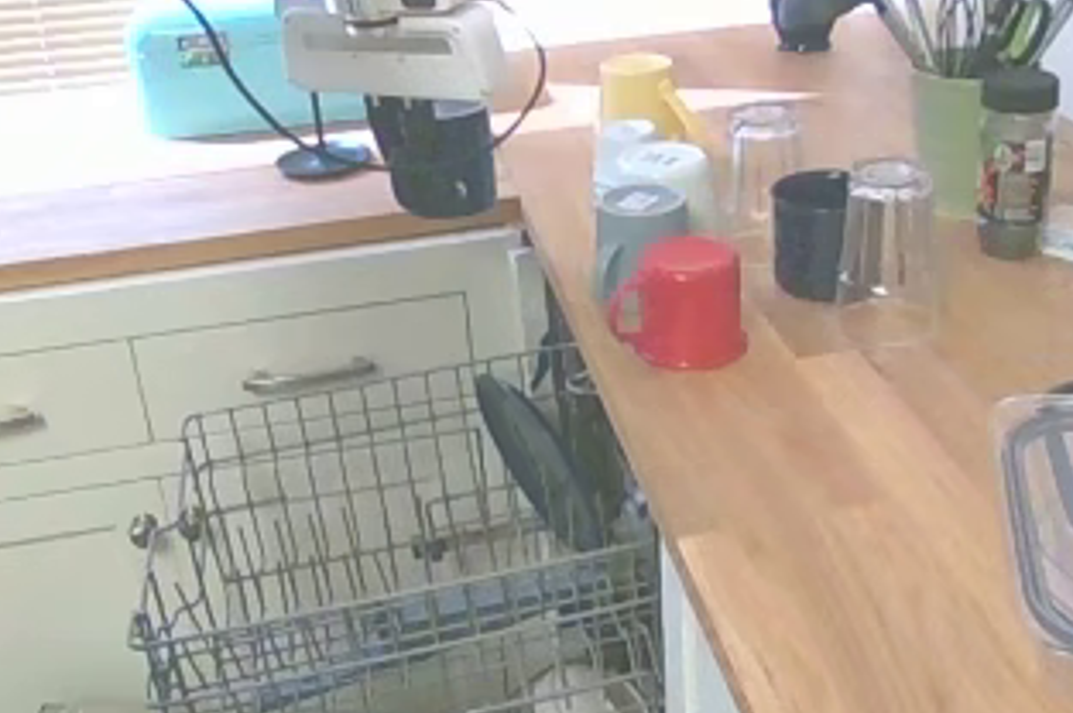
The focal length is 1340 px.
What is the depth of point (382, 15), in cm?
107.0
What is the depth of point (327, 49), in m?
1.119
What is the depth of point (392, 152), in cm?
115.0
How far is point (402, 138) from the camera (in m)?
1.138
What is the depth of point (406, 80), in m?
1.098
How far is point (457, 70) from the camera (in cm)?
107.1
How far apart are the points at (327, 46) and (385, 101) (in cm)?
6.5
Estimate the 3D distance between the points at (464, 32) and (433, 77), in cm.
5.7
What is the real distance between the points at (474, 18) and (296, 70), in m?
0.184
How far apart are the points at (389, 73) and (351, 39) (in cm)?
4.3
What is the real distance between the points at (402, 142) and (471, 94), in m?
0.096
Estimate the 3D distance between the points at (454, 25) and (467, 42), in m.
0.017
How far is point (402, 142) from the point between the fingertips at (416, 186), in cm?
4.9
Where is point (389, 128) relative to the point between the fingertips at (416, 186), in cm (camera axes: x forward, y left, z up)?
-3.3, 1.9, 4.8
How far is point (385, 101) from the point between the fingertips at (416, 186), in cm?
8.6
